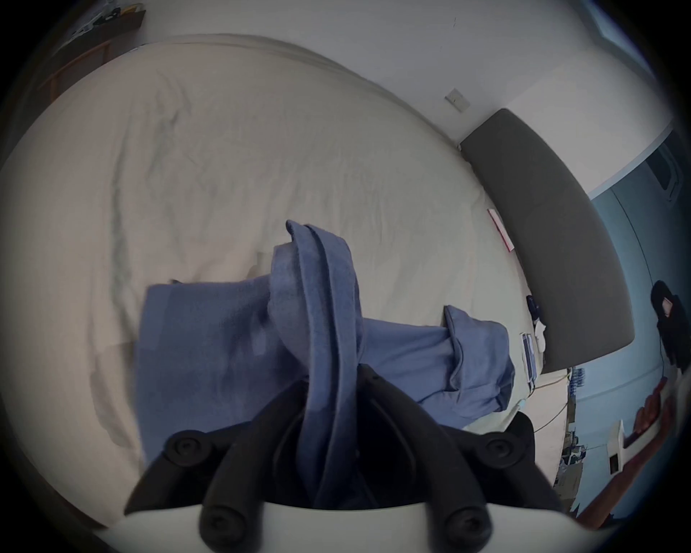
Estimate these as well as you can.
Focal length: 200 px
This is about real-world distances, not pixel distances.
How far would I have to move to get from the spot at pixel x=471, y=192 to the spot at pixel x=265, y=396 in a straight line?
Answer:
roughly 881 mm
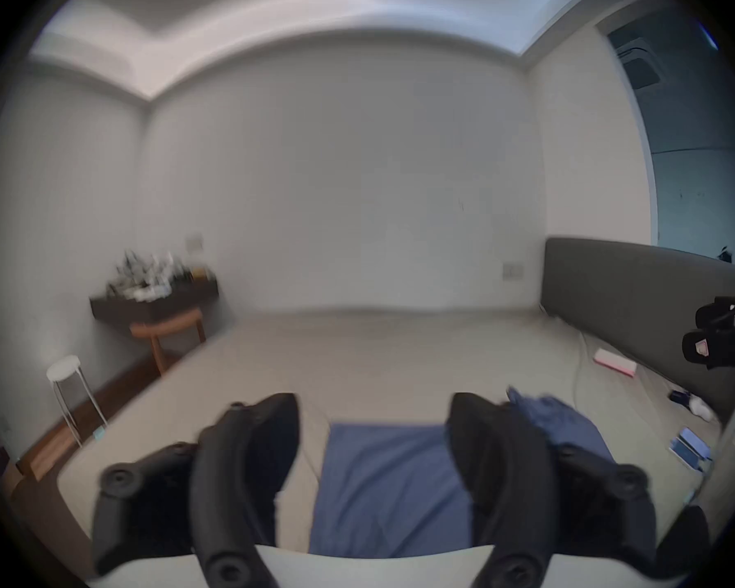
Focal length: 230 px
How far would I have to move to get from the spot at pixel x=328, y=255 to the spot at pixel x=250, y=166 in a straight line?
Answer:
roughly 799 mm
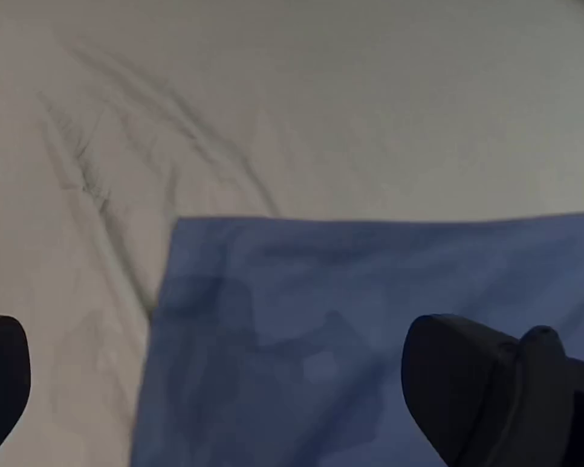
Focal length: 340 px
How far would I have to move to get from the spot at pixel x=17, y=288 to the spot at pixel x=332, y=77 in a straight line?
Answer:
roughly 310 mm
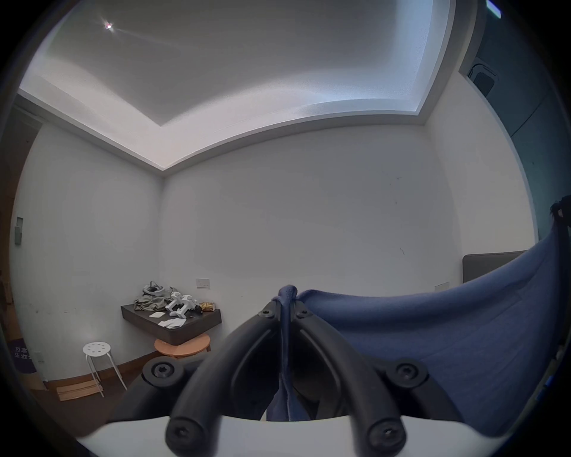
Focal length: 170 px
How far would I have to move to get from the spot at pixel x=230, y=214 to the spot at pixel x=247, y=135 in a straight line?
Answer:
roughly 780 mm
